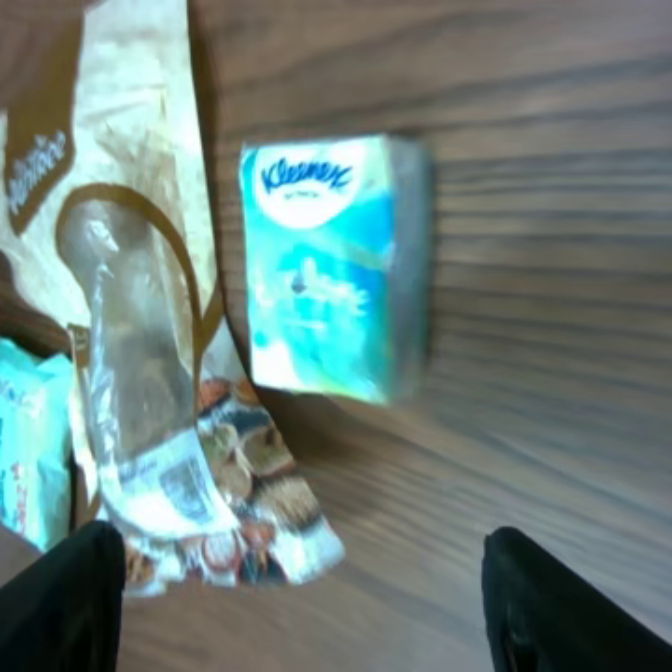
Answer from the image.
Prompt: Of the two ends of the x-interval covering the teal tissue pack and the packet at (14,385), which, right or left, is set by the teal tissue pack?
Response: right

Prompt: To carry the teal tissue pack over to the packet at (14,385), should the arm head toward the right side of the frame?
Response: no

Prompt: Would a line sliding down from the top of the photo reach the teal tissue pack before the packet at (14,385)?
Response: yes

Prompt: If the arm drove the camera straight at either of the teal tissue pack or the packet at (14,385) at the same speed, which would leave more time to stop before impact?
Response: the packet

